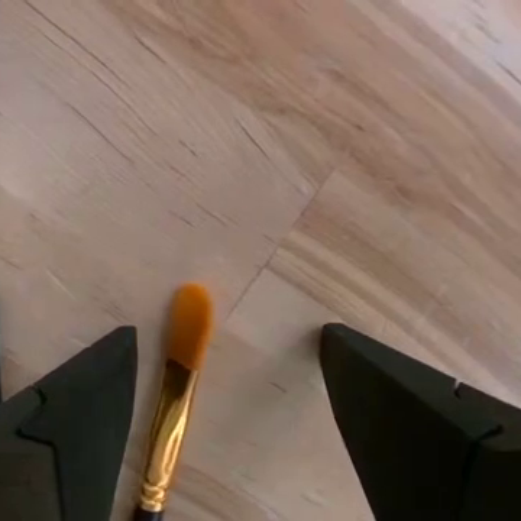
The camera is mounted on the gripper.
- left-right and up-down from the gripper axis to the brush at <191, 306>: left 0.4 inches, then up 0.3 inches
